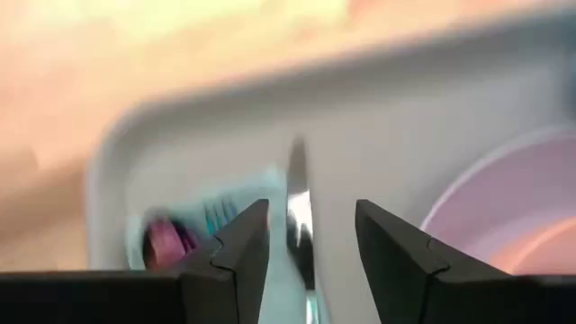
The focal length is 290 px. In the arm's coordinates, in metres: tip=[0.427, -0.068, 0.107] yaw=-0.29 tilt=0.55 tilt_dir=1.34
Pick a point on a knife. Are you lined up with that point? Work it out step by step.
Knife: pixel (299, 212)
Going straight down, the gripper lands at: (310, 219)
Offset right in the picture ≈ -0.009 m
Offset up in the picture ≈ 0.005 m
Picture right, in the arm's axes = (cos(yaw), sin(yaw)) = (cos(-0.29), sin(-0.29)) = (0.958, -0.286)
Picture up, in the arm's axes = (-sin(yaw), cos(yaw)) = (0.286, 0.958)
Move = offset right · picture right + offset up · picture up = -0.009 · (0.958, -0.286) + 0.005 · (0.286, 0.958) = (-0.007, 0.007) m
Goal = tip + move = (0.427, -0.068) + (-0.007, 0.007) = (0.420, -0.061) m
Length of the move = √((-0.007)² + 0.007²) = 0.010 m
Lined up (within 0.02 m)? 0.010 < 0.02, so yes
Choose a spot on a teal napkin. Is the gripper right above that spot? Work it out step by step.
Teal napkin: pixel (283, 309)
Going straight down, the gripper lands at: (310, 219)
Offset right in the picture ≈ -0.020 m
Offset up in the picture ≈ -0.061 m
Picture right, in the arm's axes = (cos(yaw), sin(yaw)) = (cos(-0.29), sin(-0.29)) = (0.958, -0.286)
Picture up, in the arm's axes = (-sin(yaw), cos(yaw)) = (0.286, 0.958)
Move = offset right · picture right + offset up · picture up = -0.020 · (0.958, -0.286) + (-0.061) · (0.286, 0.958) = (-0.037, -0.053) m
Goal = tip + move = (0.427, -0.068) + (-0.037, -0.053) = (0.390, -0.121) m
Length of the move = √((-0.037)² + (-0.053)²) = 0.065 m
Lined up (within 0.02 m)? 0.065 ≥ 0.02, so no
